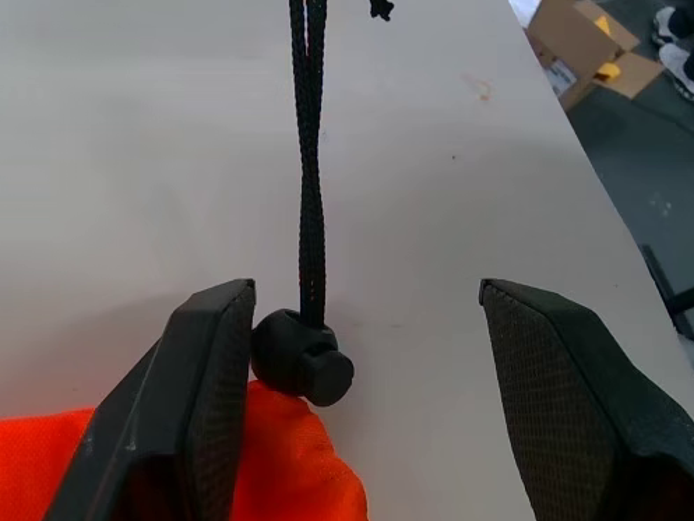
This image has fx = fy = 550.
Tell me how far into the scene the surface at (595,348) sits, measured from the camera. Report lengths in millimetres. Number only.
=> 74
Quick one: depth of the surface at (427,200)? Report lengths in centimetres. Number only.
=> 16
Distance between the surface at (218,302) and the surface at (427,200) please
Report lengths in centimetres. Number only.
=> 9
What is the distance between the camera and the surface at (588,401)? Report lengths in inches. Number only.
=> 3
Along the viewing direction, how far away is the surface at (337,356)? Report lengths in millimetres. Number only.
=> 98
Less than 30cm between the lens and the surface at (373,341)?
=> Yes.
